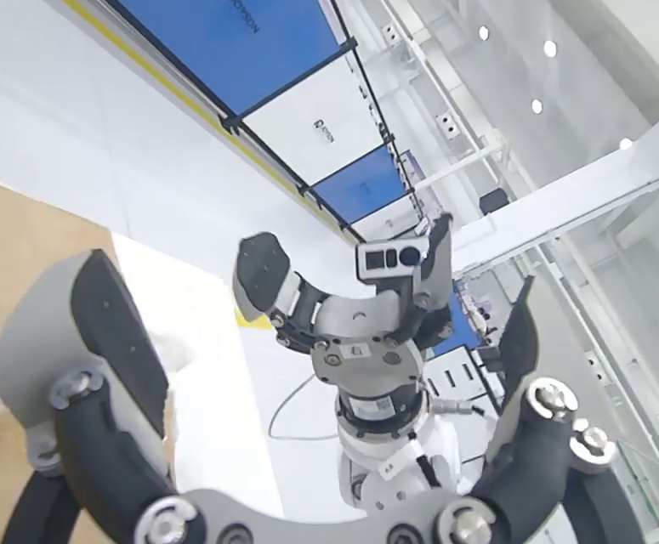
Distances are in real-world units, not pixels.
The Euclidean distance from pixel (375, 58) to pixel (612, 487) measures 669cm.
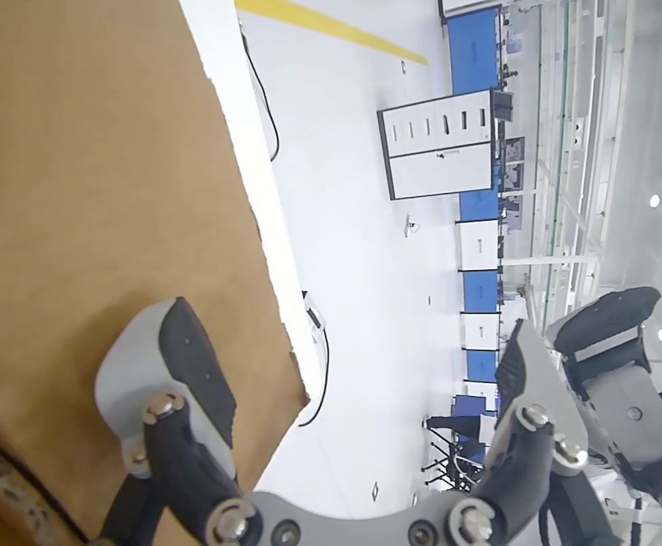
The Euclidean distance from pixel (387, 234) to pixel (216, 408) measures 277cm.
